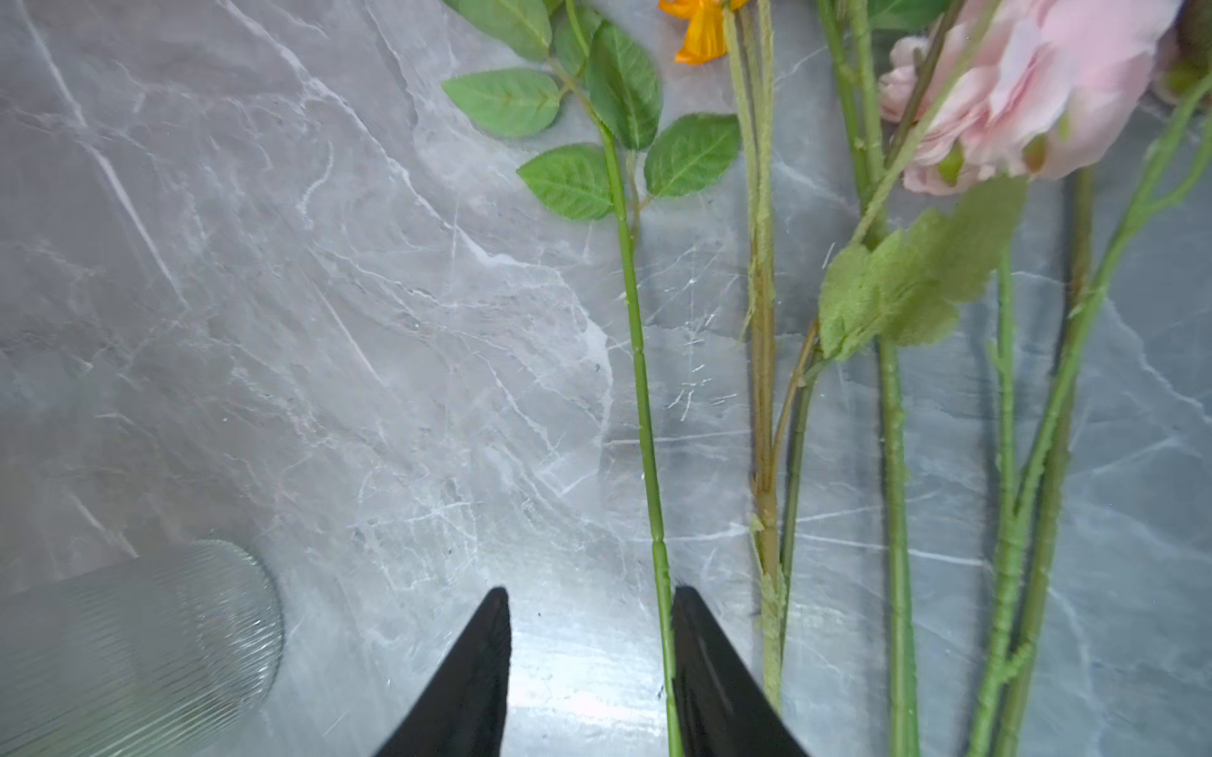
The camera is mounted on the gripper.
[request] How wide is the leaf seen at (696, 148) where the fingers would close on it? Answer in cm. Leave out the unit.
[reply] 3.9
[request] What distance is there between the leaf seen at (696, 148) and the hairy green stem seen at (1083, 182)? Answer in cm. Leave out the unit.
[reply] 14.8
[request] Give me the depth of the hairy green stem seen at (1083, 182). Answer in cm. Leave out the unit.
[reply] 16.4
